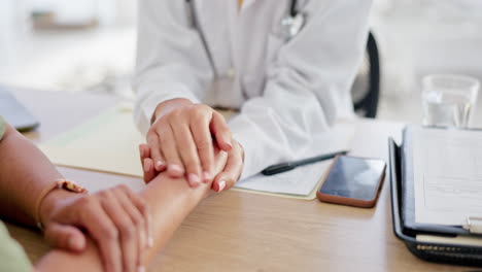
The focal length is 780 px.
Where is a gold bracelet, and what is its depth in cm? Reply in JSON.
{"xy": [50, 189], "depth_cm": 90.3}
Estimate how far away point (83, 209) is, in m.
0.810
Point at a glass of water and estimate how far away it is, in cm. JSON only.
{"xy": [448, 100], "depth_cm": 117.4}
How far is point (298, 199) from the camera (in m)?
0.981
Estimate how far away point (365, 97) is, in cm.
153.5
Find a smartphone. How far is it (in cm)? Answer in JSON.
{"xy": [353, 181], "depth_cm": 100.3}
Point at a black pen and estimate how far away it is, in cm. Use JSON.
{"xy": [299, 163], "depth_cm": 107.7}
